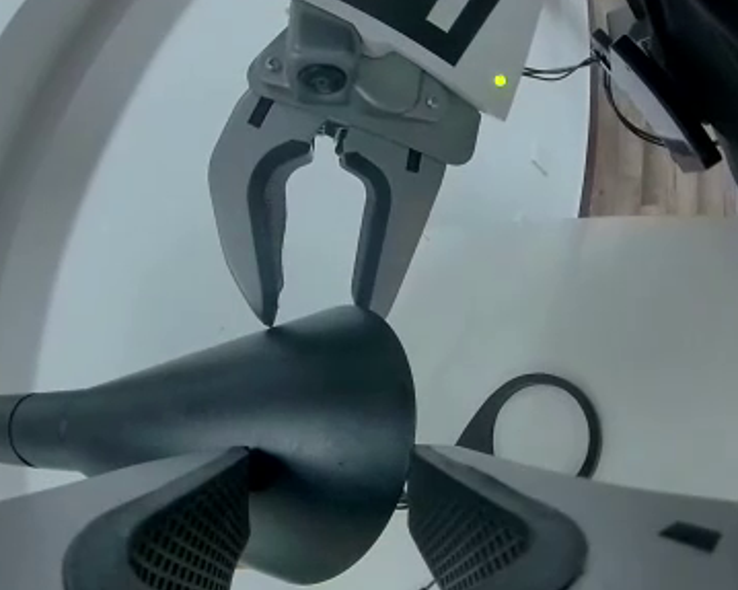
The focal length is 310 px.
Depth-wise, the point at x=535, y=445 exceeds the point at x=352, y=397 by 219 mm.
The camera's distance to the point at x=580, y=91 is greater than its distance to the point at x=344, y=151 by 1023 mm.
Of the two, the point at x=87, y=130 and the point at x=338, y=445, the farther is the point at x=87, y=130.
Looking through the camera, the point at x=377, y=173 is about 137 mm away.
